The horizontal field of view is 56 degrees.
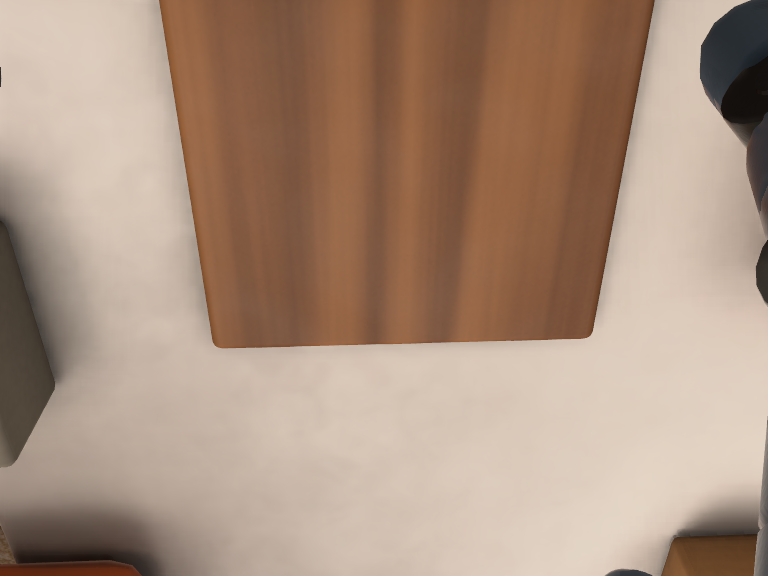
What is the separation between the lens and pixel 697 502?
44.6 cm

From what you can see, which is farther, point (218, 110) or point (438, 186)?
point (438, 186)

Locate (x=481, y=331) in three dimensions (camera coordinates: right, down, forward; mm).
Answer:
(48, 21, 352)

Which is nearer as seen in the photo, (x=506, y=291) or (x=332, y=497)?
(x=506, y=291)

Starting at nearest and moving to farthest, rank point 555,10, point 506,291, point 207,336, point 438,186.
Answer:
point 555,10
point 438,186
point 506,291
point 207,336

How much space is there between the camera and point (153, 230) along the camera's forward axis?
330 millimetres

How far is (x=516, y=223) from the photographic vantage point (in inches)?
12.64

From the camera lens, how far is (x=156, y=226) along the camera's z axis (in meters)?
0.329

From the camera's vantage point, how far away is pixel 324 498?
429 millimetres

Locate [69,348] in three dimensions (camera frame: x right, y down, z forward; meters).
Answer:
(-0.160, 0.031, 0.363)

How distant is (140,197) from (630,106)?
0.216 metres

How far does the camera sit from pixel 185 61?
0.277 metres

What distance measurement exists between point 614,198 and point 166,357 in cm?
23.3

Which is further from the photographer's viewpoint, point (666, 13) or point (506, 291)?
point (506, 291)

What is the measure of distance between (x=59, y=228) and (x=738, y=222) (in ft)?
1.045

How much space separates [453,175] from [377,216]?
0.124ft

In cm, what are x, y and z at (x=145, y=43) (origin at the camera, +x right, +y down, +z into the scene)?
(-9.6, -9.8, 28.7)

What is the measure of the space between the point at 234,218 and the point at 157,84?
0.063 metres

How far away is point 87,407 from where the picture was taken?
1.260 feet

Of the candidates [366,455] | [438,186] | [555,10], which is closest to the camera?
[555,10]

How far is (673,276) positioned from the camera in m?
0.356

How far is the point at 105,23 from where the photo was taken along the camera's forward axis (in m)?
0.282

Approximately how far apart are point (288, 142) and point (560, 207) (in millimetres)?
122
